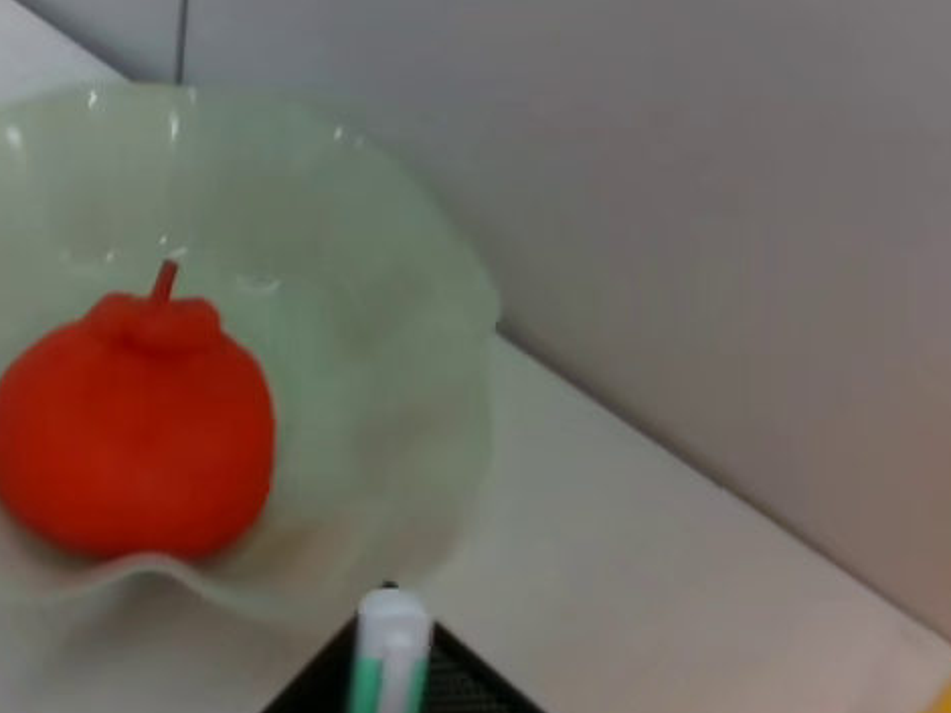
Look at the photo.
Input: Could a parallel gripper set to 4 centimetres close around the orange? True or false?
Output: false
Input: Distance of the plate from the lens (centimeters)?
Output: Depth: 44.6 centimetres.
